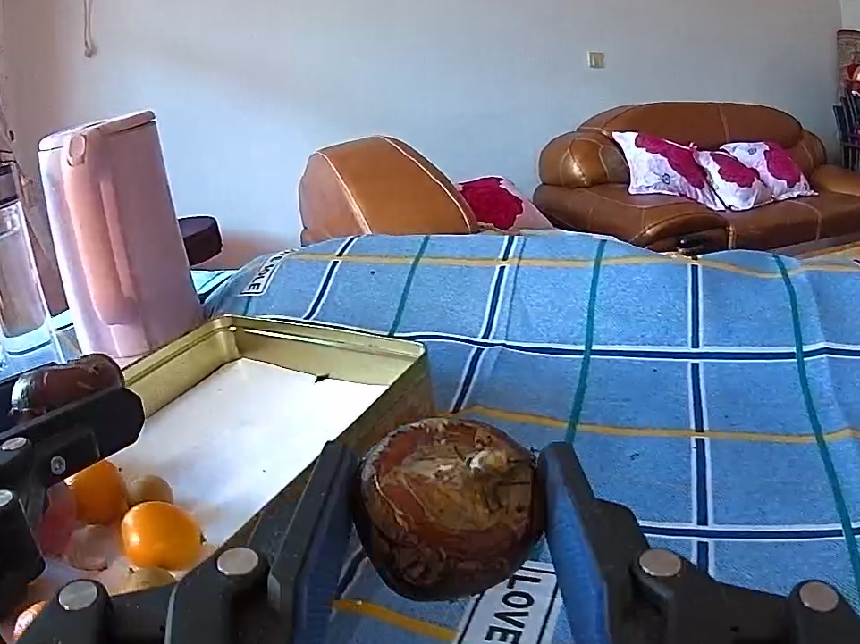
- If the gripper traveled in a straight line from the camera to each object, which trip would be shorter, the mottled brown round fruit at (x=449, y=512) or the pink jug?
- The mottled brown round fruit
- Which half of a non-mirrored copy of this photo contains the pink jug, right or left?
- Left
- Looking from the camera, on which side of the pink jug would you find the mottled brown round fruit at (x=449, y=512), right or left?
- Right
- Is a small leftward camera yaw a good way to centre the blue checked cloth at (x=787, y=423)?
- No
- To set a cup down right next to the blue checked cloth at (x=787, y=423), which side of the image should it go on, right or left?
- Right
- To make 'the pink jug is ___ the camera than the mottled brown round fruit at (x=449, y=512)' true, which would you put in the blank, closer to or farther from?
- Farther from
